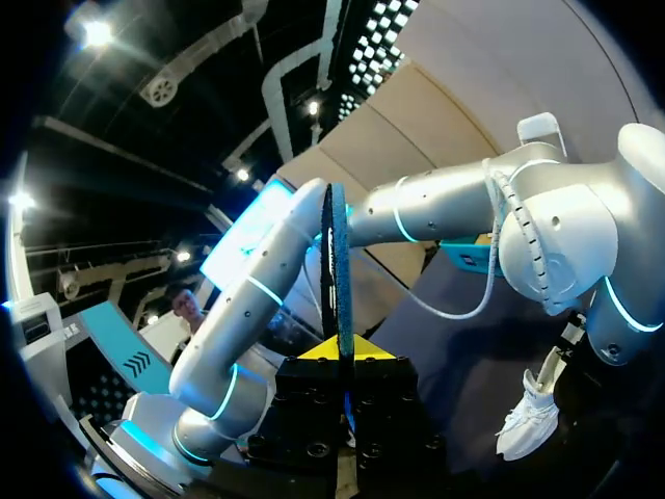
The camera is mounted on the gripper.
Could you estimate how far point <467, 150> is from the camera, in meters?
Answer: 2.167 meters
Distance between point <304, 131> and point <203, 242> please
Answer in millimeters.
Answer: 3827 millimeters
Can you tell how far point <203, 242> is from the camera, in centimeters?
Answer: 469.1 centimeters
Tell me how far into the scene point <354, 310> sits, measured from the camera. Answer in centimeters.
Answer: 216.7 centimeters
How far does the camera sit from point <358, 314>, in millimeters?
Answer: 2187 millimeters
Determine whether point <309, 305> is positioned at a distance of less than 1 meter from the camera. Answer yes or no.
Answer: no
